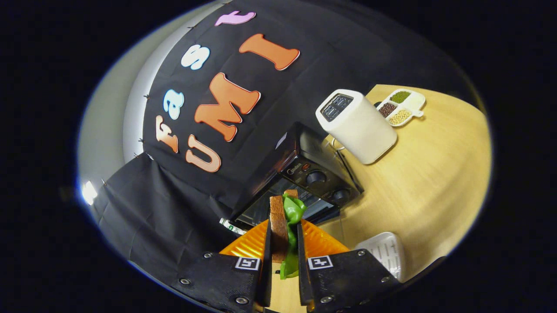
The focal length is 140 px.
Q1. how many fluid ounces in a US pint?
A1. 16 fluid ounces

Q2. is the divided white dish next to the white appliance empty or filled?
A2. It's filled, with different coloured contents in its compartments.

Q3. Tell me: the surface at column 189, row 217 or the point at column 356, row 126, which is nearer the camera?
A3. the point at column 356, row 126

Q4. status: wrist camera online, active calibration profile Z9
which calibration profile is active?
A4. The active calibration profile is Z9.

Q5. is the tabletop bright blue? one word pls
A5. No

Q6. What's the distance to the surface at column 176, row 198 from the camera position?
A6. approximately 90.7cm

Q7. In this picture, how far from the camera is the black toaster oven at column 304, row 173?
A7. approximately 21.4cm

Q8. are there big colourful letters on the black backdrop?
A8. Yes, there are large colourful letters on it.

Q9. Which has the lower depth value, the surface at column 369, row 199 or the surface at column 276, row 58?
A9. the surface at column 369, row 199

